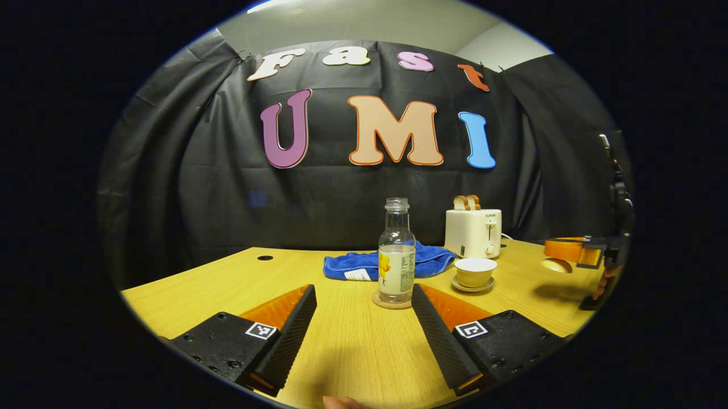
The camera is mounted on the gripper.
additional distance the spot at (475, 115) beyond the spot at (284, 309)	50 cm.
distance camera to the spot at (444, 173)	62 cm.
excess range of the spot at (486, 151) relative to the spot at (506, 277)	32 cm.
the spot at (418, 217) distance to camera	62 cm.
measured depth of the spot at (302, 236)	63 cm.
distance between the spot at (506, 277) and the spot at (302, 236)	64 cm.
